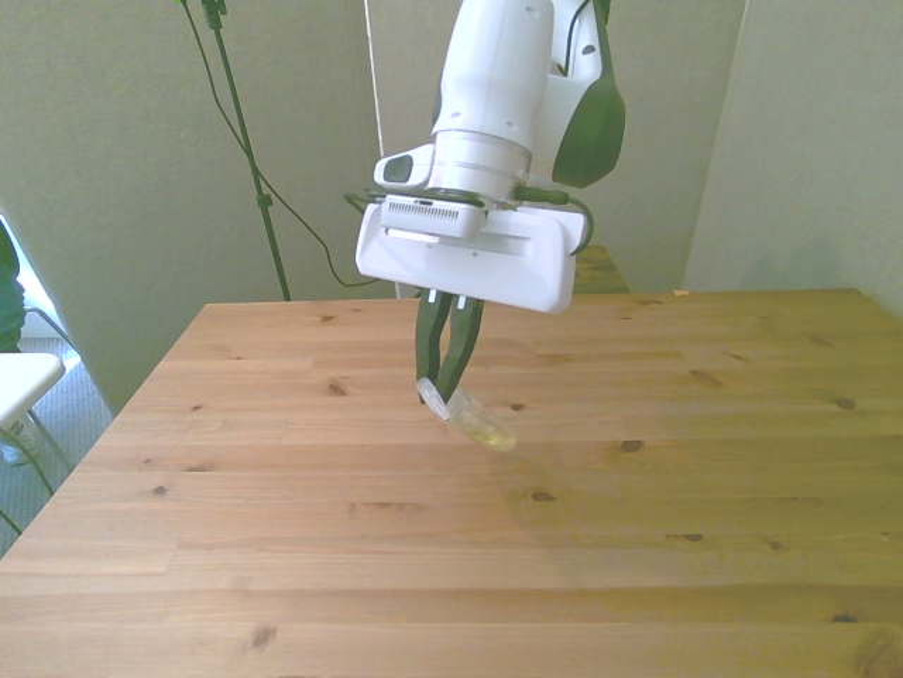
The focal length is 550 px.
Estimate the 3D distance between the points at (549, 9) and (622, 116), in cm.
12.4
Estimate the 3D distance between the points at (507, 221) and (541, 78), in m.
0.116
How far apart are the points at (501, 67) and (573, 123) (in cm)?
10.9
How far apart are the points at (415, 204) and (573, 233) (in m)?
0.137
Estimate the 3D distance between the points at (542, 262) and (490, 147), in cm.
9.8
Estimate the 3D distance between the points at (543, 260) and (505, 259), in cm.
3.2
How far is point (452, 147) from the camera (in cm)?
43.4
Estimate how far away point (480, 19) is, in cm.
42.4
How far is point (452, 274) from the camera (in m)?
0.463
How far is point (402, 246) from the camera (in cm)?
48.8
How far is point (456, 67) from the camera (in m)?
0.435
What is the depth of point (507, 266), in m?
0.438
